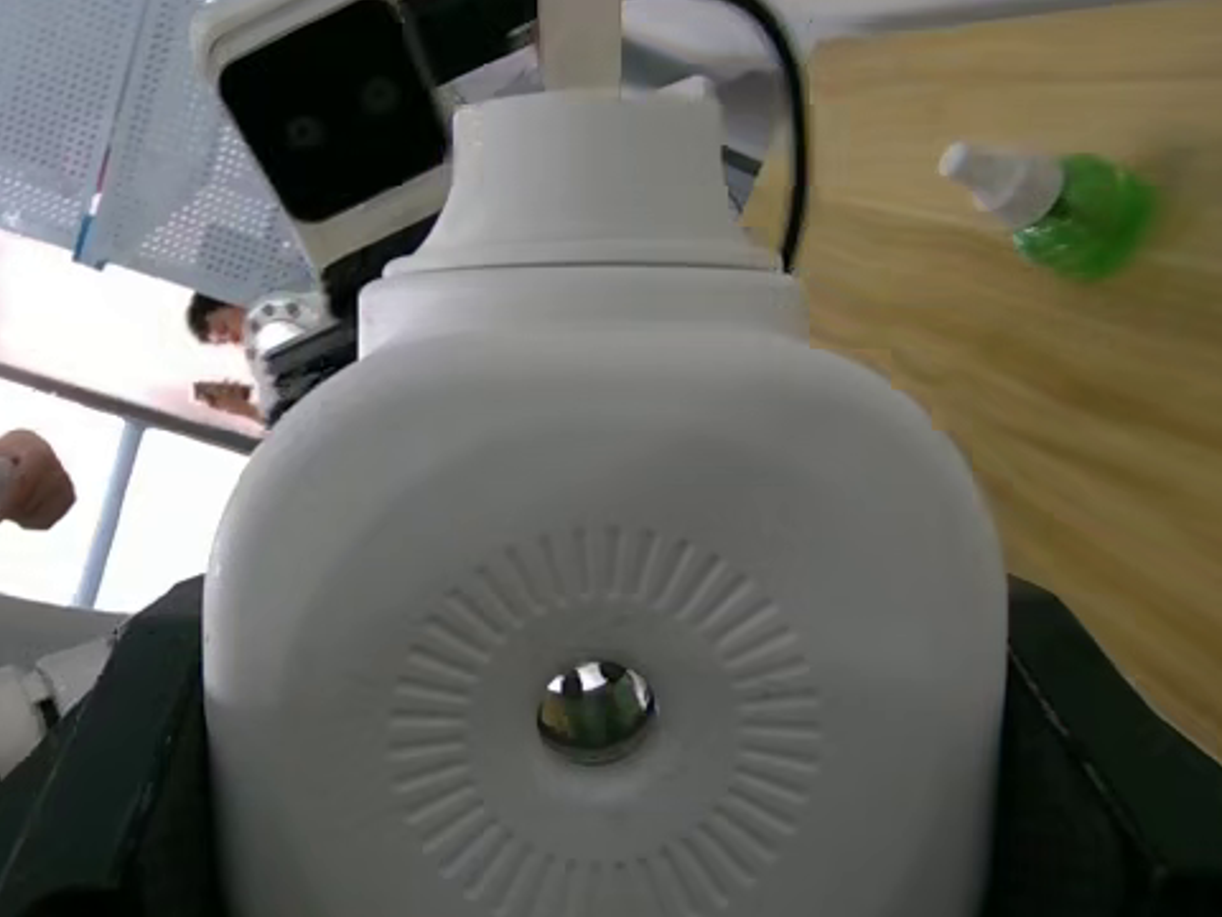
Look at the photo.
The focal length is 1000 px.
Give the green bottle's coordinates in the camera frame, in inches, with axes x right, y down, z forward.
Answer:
(8.5, -3.8, 14.2)
